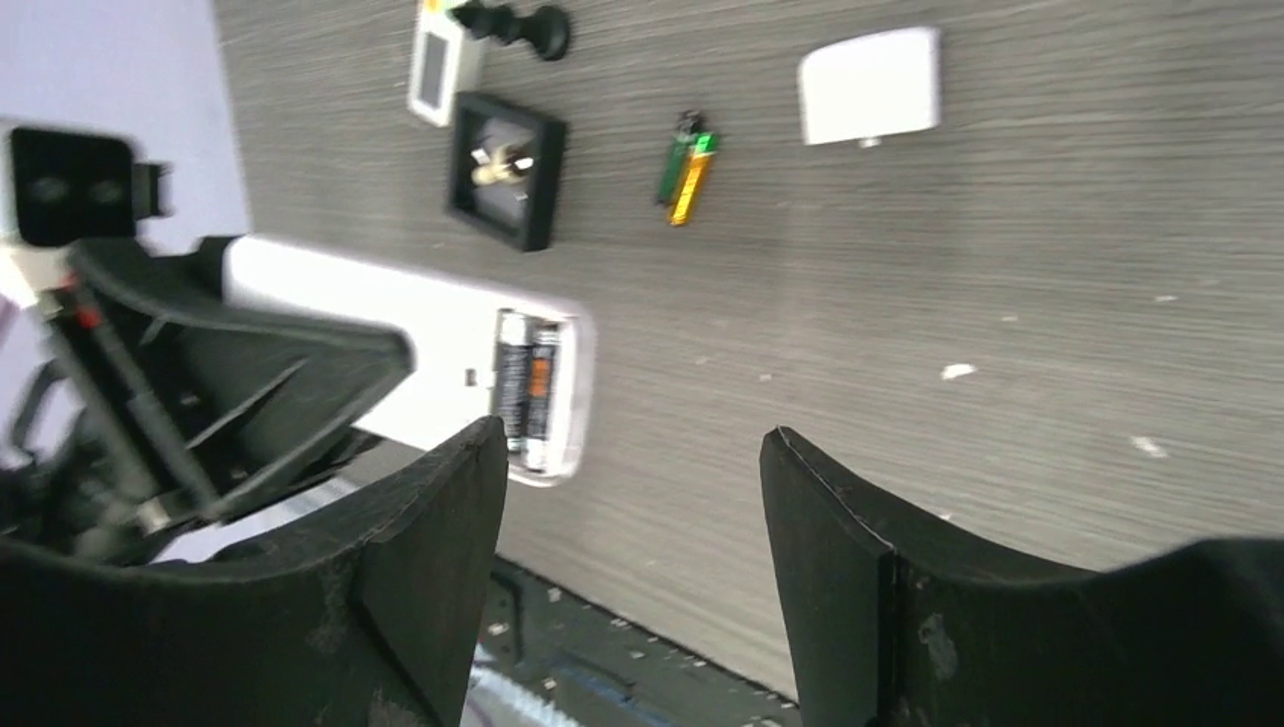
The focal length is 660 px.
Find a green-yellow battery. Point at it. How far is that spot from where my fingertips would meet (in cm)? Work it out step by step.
Where the fingertips would meet: pixel (632, 440), depth: about 14.9 cm
Green-yellow battery: pixel (692, 121), depth: about 28.6 cm
Ahead = object depth - fingertip depth = 28.6 - 14.9 = 13.7 cm
Right of the fingertips: about 2.4 cm
Down from the fingertips: about -12.4 cm
Straight-line distance = sqrt(ahead^2 + right^2 + down^2) = sqrt(13.7^2 + 2.4^2 + (-12.4)^2) = 18.6 cm
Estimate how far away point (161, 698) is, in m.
0.048
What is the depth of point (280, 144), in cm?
51.4
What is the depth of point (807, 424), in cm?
29.7
